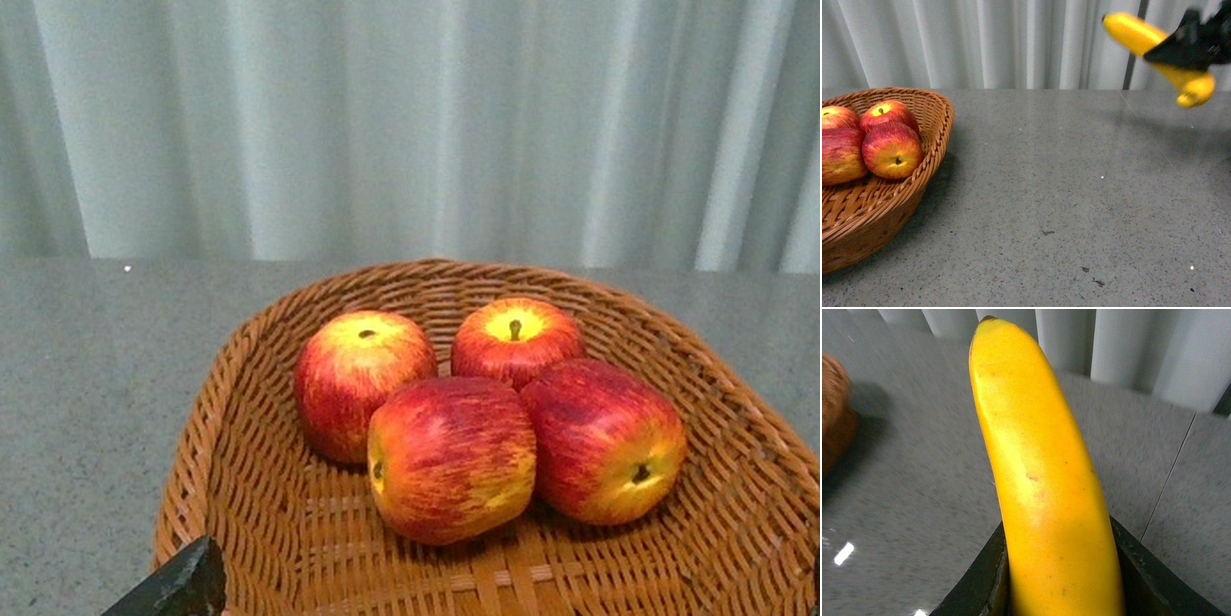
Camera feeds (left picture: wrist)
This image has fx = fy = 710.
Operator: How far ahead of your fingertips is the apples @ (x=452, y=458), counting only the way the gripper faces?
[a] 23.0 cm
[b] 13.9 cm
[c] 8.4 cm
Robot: [b] 13.9 cm
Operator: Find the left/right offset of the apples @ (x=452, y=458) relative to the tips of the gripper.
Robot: 0.5 cm left
